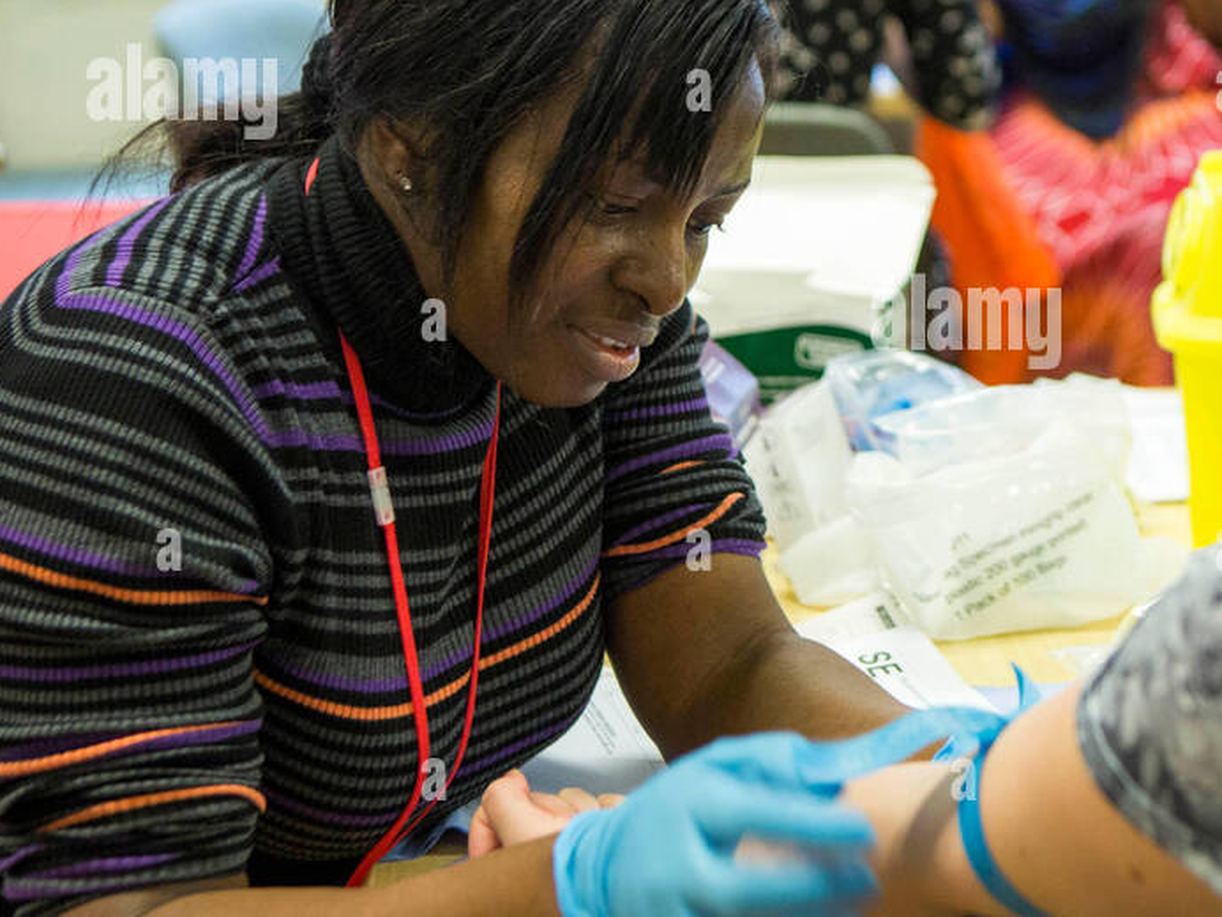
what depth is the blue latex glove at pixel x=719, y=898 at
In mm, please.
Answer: Its depth is about 1406 millimeters.
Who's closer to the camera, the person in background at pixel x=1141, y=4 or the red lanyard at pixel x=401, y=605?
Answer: The red lanyard.
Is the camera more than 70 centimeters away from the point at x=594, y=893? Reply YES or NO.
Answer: YES
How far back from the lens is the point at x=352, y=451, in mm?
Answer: It's roughly 1577 millimeters from the lens.
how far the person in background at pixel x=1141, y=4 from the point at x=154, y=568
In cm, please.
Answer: Close to 223.4 centimeters.
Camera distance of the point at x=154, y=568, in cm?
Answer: Roughly 147.1 centimeters from the viewpoint.
